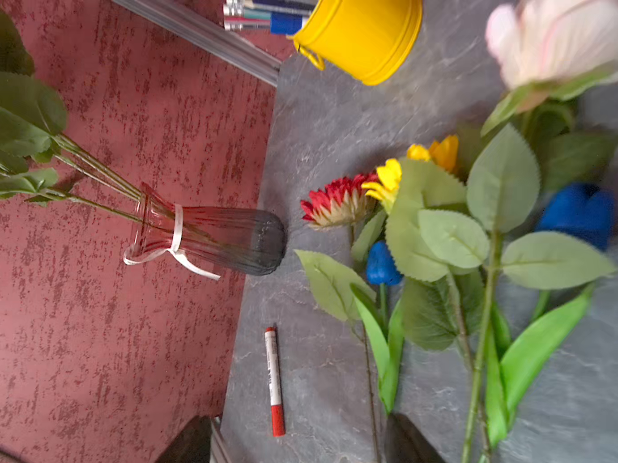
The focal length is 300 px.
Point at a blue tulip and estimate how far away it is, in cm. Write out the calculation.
Position in the image: (581, 209)
Endpoints: (571, 235), (587, 184)
Span in pixels = sqrt((587 - 571)**2 + (235 - 184)**2) = 53 px
True span ~ 2.9 cm
Distance = focal length * true span / span in pixels = 300 * 2.9 / 53 = 16.4 cm
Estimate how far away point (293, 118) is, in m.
0.53
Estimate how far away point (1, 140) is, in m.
0.27
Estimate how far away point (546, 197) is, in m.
0.20
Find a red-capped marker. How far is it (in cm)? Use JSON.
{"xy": [270, 330], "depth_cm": 47.6}
